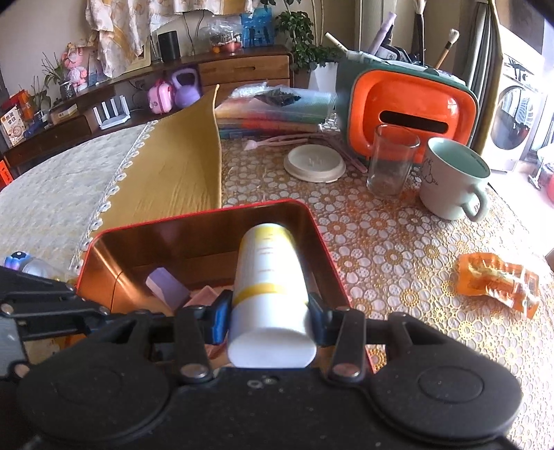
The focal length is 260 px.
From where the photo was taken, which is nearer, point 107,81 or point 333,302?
point 333,302

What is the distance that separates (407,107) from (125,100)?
1.812 meters

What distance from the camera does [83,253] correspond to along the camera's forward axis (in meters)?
0.248

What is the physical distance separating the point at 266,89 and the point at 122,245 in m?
0.356

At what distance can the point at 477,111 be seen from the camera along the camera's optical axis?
226 mm

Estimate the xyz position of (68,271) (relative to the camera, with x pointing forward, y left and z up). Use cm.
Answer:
(23.0, 23.8, -4.2)

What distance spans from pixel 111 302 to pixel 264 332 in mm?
166

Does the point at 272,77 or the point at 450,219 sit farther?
the point at 272,77

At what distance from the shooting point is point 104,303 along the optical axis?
17.8 cm

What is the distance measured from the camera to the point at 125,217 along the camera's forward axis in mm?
287

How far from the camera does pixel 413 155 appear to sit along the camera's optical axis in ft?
0.798

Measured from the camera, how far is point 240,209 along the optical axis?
19.4 cm

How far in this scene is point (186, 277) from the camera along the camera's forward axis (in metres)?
0.220

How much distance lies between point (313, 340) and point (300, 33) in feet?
5.352

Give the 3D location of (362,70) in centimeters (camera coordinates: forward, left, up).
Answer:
(23.9, -10.5, 19.1)

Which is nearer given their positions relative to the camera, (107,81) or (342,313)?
(342,313)

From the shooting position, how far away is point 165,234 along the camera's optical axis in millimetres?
199
